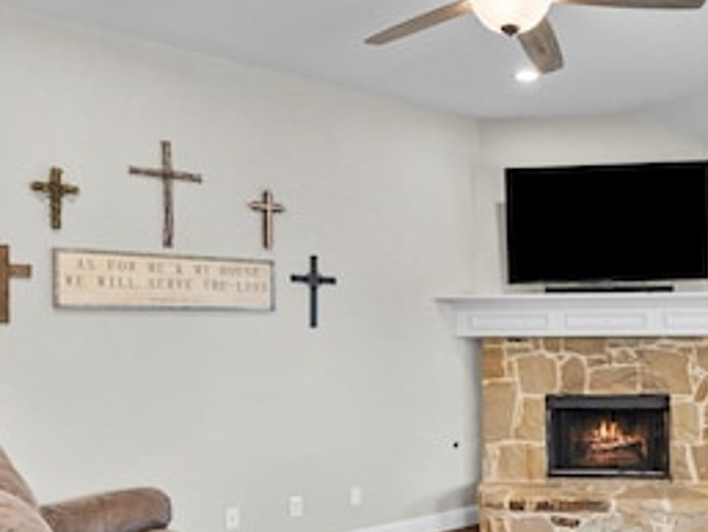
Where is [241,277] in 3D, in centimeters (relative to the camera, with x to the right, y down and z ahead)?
(-59, 9, 439)

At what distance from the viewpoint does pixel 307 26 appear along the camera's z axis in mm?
3884

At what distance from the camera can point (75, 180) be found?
406 cm

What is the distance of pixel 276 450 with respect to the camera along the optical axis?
4.41 metres

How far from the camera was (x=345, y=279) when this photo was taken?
186 inches

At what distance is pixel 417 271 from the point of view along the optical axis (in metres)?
4.99

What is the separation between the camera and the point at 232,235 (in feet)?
14.5

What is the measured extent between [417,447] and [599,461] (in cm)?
130

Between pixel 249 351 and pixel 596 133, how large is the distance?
280 cm

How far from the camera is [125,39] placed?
422 centimetres

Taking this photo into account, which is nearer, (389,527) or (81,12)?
(81,12)

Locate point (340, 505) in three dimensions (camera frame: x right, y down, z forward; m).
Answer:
(-0.05, 1.53, 4.57)

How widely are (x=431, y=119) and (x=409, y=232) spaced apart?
2.70 feet

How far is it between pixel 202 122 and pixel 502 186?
2.08 meters

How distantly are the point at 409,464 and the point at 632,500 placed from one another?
1.51m

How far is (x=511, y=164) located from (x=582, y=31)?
1.64 m

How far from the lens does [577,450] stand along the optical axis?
16.0ft

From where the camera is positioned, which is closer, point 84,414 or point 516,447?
point 84,414

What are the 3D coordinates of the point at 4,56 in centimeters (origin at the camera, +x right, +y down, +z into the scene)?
(-158, -96, 395)

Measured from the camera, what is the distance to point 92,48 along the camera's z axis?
4.14 m
